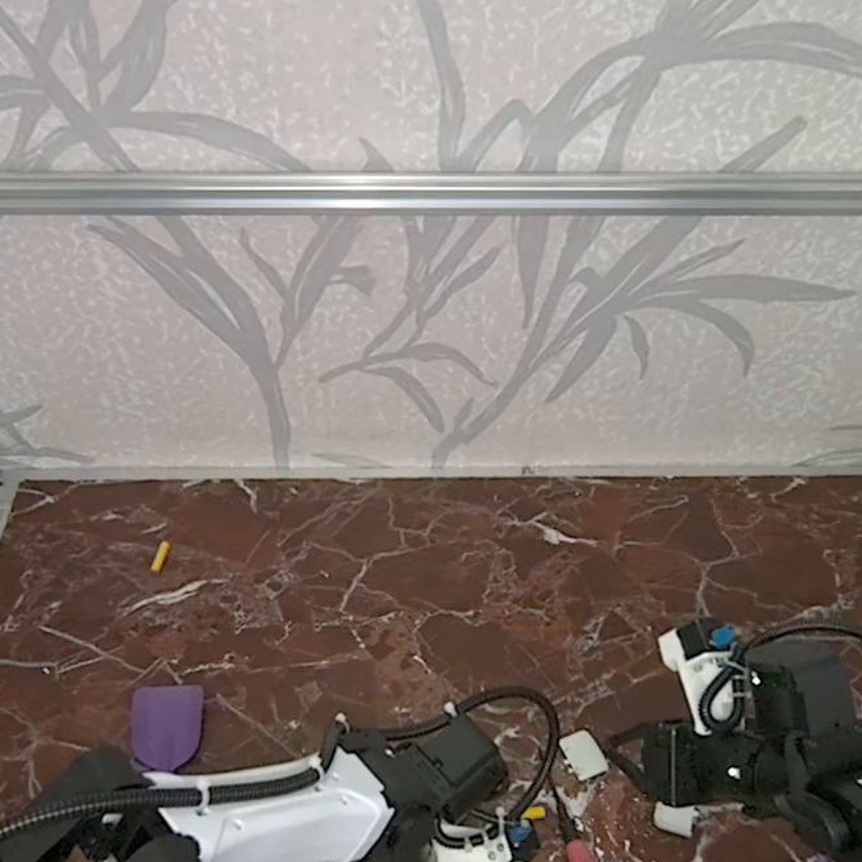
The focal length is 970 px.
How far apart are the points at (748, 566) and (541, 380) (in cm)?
33.6
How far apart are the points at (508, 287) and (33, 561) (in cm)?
64.7
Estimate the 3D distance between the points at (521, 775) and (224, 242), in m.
0.644
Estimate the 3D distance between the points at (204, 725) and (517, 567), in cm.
41.2
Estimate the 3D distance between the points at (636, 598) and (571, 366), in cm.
29.1
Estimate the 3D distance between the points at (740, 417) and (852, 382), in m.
0.135
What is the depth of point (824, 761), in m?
0.670
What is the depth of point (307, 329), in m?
1.126
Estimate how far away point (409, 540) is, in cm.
119.0
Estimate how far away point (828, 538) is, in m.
1.190
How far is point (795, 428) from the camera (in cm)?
125.2
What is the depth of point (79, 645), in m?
1.087
